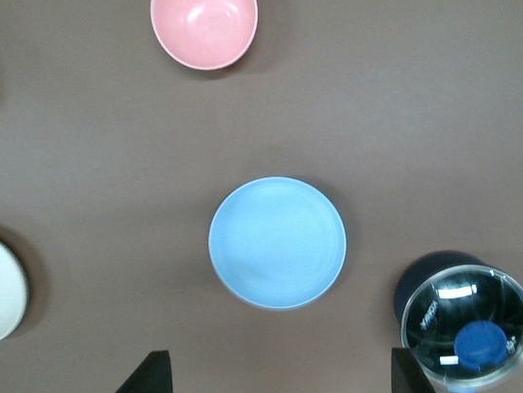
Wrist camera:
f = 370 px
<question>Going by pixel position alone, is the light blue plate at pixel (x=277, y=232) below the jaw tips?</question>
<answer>No.</answer>
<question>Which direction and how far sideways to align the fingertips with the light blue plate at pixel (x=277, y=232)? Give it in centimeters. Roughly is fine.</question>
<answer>Something like 3 cm to the left.</answer>
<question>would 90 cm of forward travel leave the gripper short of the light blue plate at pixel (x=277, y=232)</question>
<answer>no</answer>
